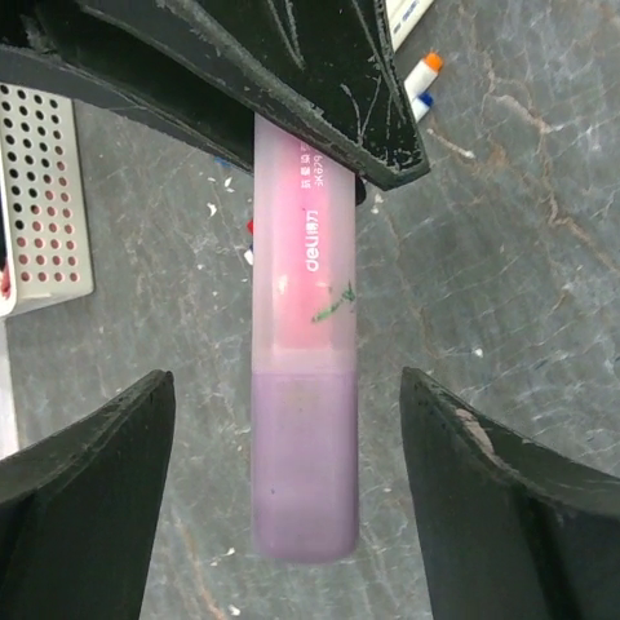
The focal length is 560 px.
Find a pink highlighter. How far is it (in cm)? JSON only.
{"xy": [305, 497], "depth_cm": 11.4}
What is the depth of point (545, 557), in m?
0.064
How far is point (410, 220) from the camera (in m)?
0.332
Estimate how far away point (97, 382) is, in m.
0.531
